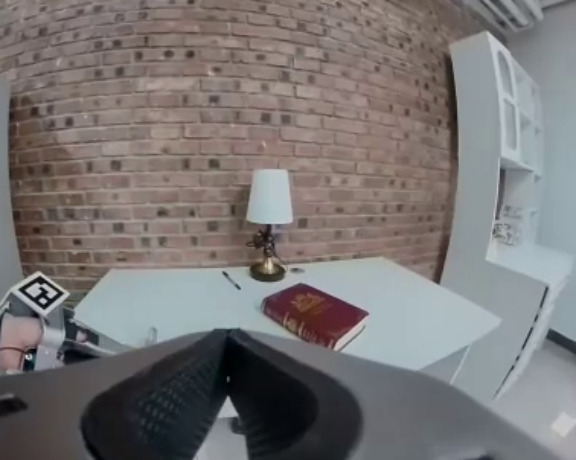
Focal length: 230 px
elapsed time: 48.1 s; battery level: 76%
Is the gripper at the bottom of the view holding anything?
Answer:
No, it looks empty.
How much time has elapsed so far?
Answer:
The elapsed time is 48.1 seconds.
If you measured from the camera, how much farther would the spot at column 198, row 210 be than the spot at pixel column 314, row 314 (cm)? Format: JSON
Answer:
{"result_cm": 25.3}
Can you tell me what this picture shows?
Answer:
A dark gripper faces a white table with a lamp, a thick dark red book and a pen on it, in front of a brick wall with a white cabinet to the right.
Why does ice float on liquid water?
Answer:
Ice floats because it is less dense than liquid water.
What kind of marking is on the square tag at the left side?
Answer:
A black-and-white square code pattern.
